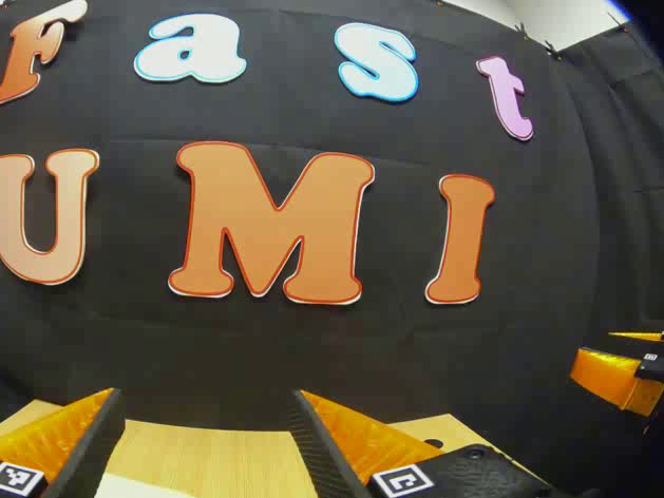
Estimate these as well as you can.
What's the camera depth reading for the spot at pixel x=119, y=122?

Close to 0.528 meters.

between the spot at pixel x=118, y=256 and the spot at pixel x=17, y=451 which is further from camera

The spot at pixel x=118, y=256 is farther.

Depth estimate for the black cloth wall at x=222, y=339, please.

The black cloth wall at x=222, y=339 sits about 0.647 meters away.

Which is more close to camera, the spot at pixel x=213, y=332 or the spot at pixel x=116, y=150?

The spot at pixel x=116, y=150.

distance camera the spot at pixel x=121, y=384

Somewhere near 0.599 meters.

